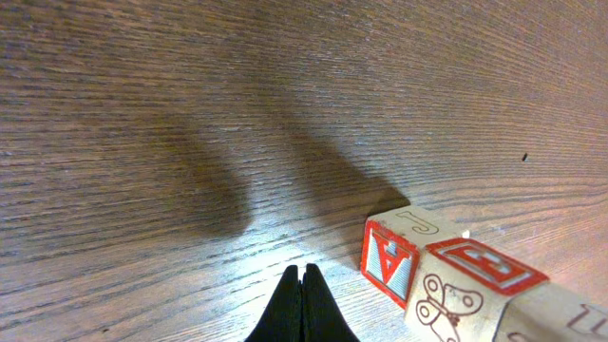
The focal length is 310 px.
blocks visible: Y
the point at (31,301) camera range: 0.078 metres
